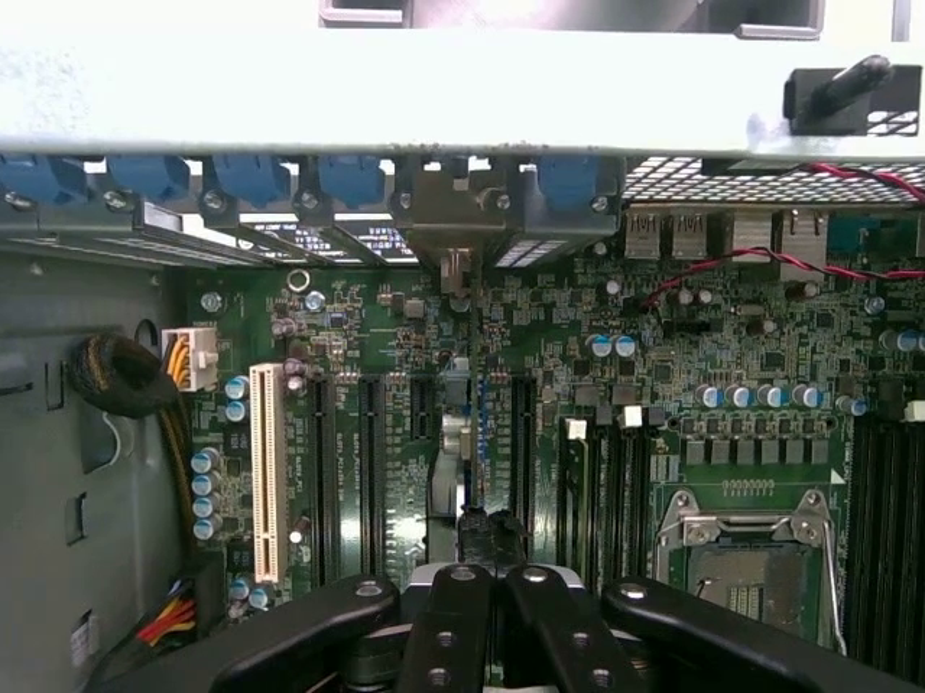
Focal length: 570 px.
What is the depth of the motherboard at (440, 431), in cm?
23.7
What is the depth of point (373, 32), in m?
0.08
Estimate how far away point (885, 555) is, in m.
0.24
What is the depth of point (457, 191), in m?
0.12
